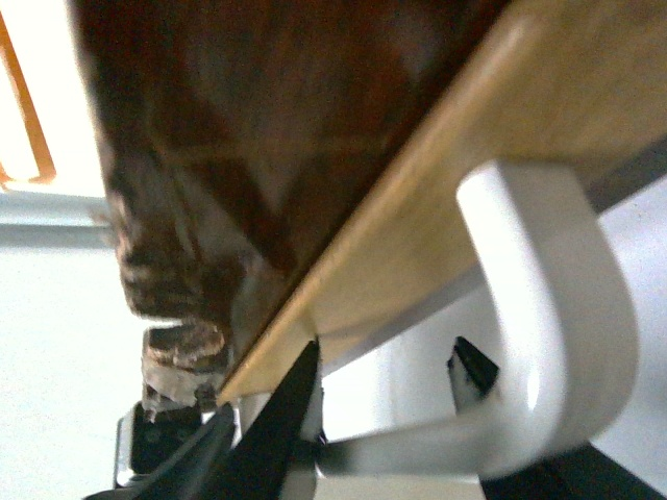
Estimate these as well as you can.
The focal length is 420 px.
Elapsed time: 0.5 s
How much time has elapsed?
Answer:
The elapsed time is 0.5 s.
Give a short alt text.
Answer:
Gripper fingers at a curved handle
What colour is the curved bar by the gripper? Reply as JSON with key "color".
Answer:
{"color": "white"}
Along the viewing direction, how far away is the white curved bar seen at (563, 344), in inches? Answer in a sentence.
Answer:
From the viewpoint of this photo, the white curved bar seen at (563, 344) is 2.1 inches away.
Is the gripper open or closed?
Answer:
At least partly open
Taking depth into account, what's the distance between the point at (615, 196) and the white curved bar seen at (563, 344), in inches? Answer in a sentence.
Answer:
The point at (615, 196) and the white curved bar seen at (563, 344) sit about 1.6 inches from each other.
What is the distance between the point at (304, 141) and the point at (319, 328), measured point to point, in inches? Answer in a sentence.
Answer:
Between the point at (304, 141) and the point at (319, 328), the distance is 1.8 inches.
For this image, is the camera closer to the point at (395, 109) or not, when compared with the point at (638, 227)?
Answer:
yes
